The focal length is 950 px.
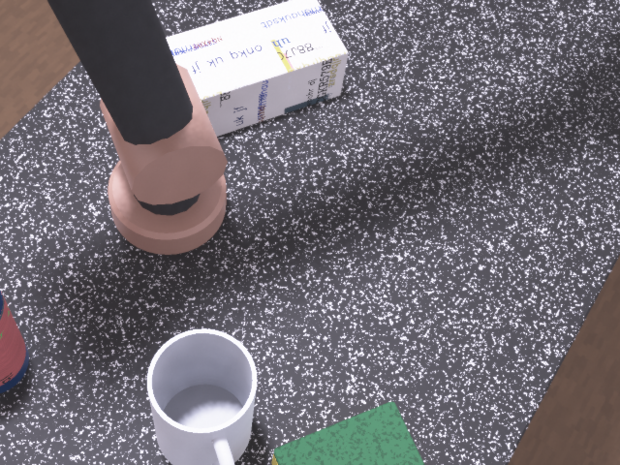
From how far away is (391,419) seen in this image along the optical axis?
72.9 centimetres

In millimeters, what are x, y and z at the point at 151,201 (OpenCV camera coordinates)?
(-122, -24, 738)

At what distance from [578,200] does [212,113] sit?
1.134ft

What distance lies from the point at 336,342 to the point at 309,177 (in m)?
0.161

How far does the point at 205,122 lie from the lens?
721 mm

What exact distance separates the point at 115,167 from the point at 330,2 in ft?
0.979

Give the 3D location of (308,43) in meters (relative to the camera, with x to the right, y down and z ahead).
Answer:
(-0.001, -0.170, 0.856)

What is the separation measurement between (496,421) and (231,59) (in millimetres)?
383

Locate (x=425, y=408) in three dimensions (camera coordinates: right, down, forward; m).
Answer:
(0.094, 0.143, 0.772)

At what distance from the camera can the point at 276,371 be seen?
0.776 meters

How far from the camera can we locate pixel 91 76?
0.628 meters

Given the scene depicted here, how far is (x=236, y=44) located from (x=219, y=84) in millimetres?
48

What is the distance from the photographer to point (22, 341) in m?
0.740

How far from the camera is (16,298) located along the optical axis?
0.786 m

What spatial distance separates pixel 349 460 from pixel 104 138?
368mm

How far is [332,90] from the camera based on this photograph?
35.37 inches

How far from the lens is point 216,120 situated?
0.854 meters

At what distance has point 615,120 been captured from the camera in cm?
92.8
